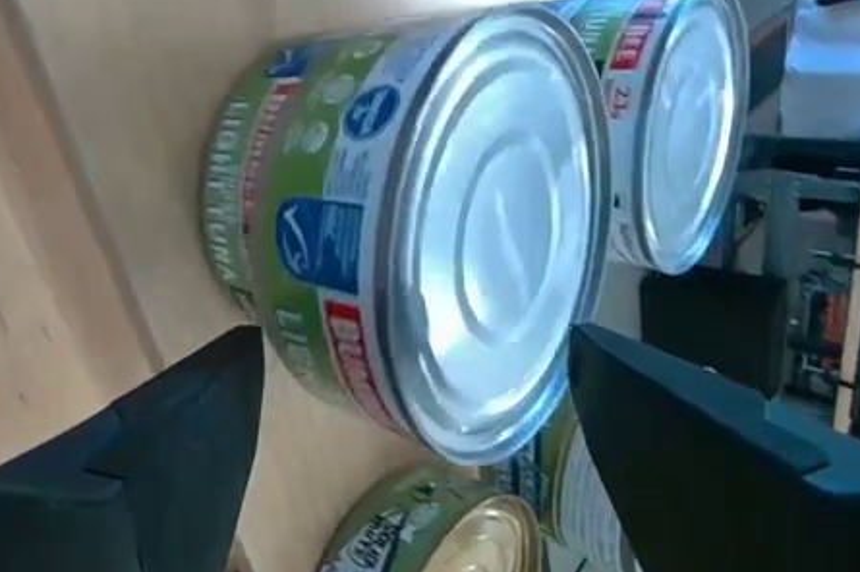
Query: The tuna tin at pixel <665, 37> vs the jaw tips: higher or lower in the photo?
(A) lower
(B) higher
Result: B
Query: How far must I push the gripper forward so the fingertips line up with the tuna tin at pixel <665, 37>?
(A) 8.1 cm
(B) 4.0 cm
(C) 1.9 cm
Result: A
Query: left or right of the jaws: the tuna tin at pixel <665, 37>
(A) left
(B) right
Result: B
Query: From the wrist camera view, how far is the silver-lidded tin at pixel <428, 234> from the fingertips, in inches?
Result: 0.8 in
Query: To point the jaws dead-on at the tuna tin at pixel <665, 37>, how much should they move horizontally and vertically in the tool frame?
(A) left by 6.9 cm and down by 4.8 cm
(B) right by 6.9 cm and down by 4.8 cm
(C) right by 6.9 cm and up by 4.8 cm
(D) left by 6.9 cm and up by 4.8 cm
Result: C
